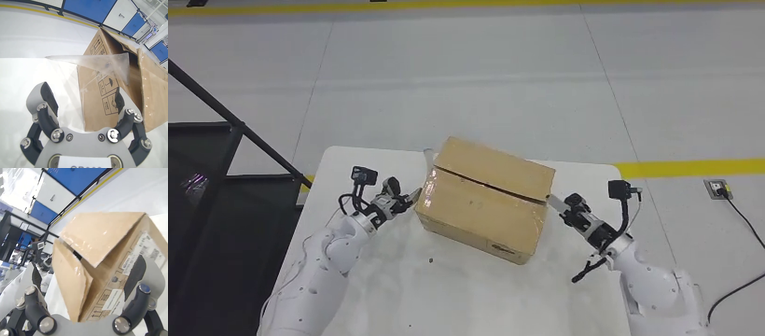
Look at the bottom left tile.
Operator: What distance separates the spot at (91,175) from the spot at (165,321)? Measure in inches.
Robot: It comes to 108.8 in.
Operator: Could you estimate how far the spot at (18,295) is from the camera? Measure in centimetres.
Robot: Close to 8.7 cm.
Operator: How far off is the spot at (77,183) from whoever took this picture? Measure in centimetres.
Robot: 251.3 cm.
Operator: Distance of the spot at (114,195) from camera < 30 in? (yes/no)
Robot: no
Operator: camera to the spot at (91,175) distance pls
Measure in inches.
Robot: 87.7 in, roughly.
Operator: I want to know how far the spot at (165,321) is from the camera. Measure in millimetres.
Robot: Estimated at 199 mm.
